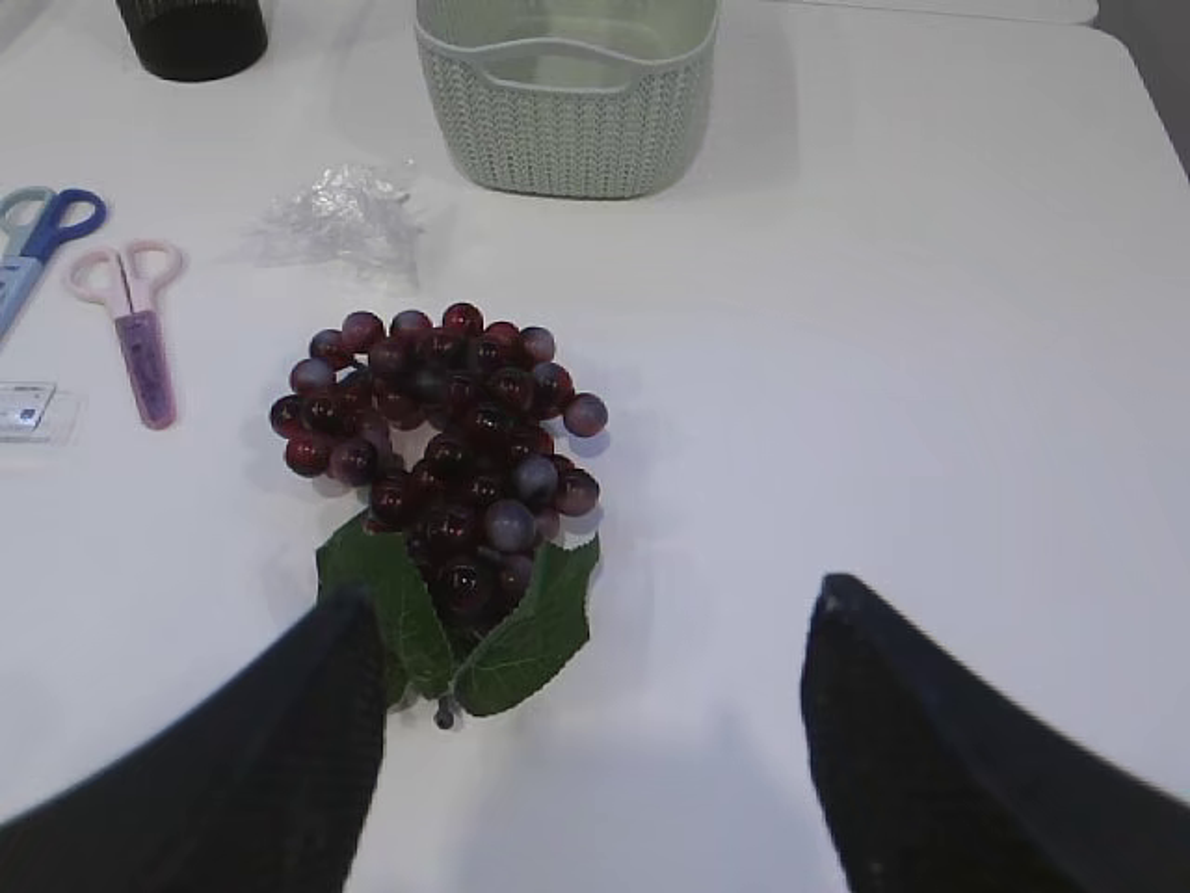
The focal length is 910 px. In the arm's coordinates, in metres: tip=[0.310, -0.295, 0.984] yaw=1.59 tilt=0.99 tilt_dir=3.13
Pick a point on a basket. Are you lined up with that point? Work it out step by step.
Basket: at (564, 97)
Where the gripper would land if it went straight down: (549, 840)
Offset right in the image ≈ 0.002 m
Offset up in the image ≈ 0.329 m
Image right, in the arm's axes = (cos(yaw), sin(yaw)) = (cos(1.59), sin(1.59)) = (-0.019, 1.000)
Image up, in the arm's axes = (-sin(yaw), cos(yaw)) = (-1.000, -0.019)
Move = offset right × image right + offset up × image up = 0.002 × (-0.019, 1.000) + 0.329 × (-1.000, -0.019) = (-0.329, -0.004) m
Target = tip + move = (0.310, -0.295) + (-0.329, -0.004) = (-0.019, -0.299) m
Distance to move = √((-0.329)² + (-0.004)²) = 0.329 m
Lined up (within 0.02 m)? 0.329 ≥ 0.02, so no
